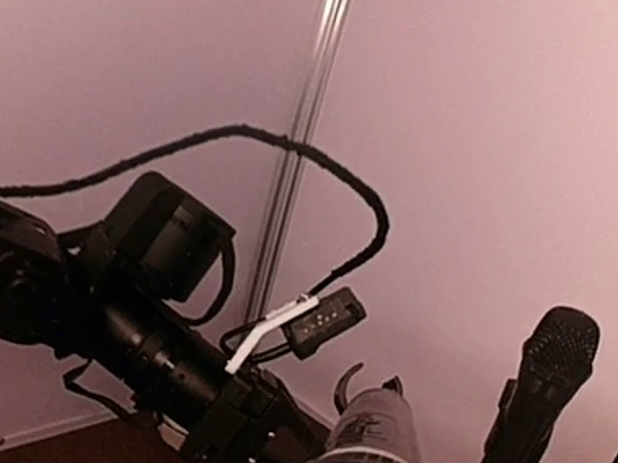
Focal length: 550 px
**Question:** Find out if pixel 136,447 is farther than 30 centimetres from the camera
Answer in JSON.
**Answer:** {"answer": true}

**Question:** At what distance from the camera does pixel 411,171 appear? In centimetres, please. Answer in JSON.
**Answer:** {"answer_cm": 76}

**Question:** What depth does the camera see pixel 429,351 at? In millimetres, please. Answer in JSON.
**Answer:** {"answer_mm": 752}

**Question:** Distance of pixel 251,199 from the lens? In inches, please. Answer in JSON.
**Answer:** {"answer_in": 34}

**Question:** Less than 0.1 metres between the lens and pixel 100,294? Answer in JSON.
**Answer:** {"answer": false}

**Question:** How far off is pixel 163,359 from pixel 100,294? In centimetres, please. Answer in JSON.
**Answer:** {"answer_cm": 6}

